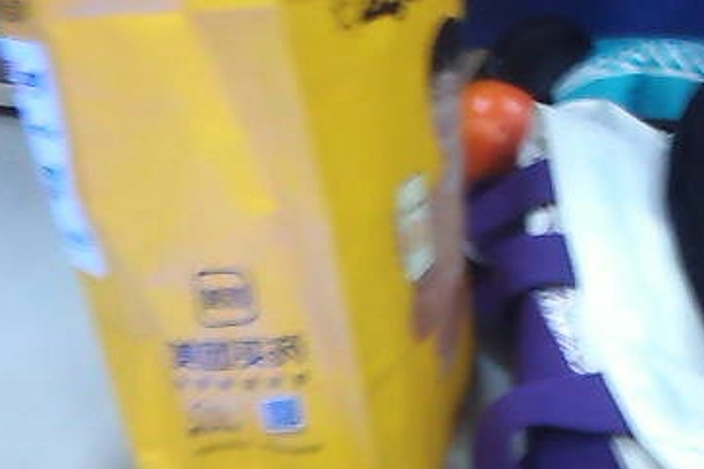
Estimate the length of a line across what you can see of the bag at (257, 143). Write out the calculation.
Real size ≈ 15.0 cm
Endpoints: (52, 210), (458, 79)
Size in the image = √((458 - 52)² + (210 - 79)²) = 427 px
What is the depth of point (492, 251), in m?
0.428
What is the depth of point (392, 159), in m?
0.274
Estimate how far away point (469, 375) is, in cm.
41.2
